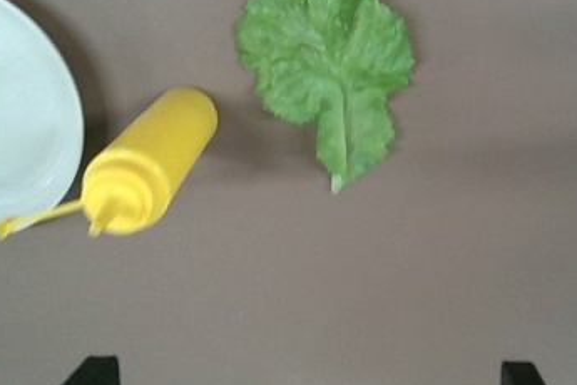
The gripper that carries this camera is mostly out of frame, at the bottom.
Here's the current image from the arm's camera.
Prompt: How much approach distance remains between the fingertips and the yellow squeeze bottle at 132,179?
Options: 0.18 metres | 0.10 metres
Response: 0.18 metres

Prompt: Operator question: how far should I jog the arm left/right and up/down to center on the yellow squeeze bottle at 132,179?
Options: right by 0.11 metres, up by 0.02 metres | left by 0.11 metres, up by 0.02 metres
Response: left by 0.11 metres, up by 0.02 metres

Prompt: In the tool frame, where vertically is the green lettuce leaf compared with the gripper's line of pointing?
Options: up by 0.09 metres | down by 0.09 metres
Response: up by 0.09 metres

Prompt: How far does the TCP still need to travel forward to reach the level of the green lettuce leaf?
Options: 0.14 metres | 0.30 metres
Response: 0.30 metres

